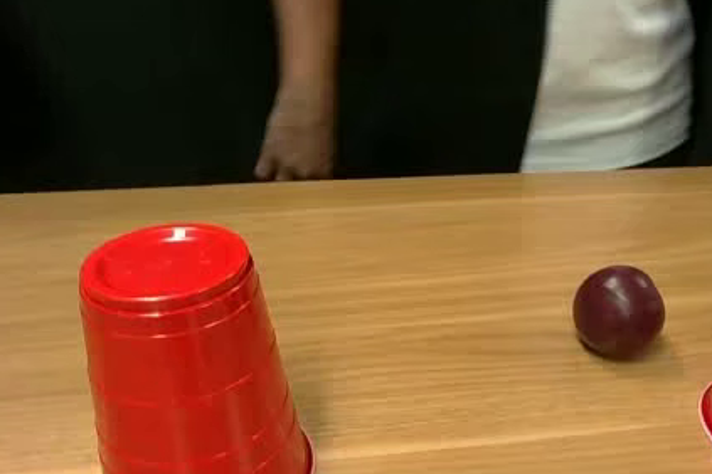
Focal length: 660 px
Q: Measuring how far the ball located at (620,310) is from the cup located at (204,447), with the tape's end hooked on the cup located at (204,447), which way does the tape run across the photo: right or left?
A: right
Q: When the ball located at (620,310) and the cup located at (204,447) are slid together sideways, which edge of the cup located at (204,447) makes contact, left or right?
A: right
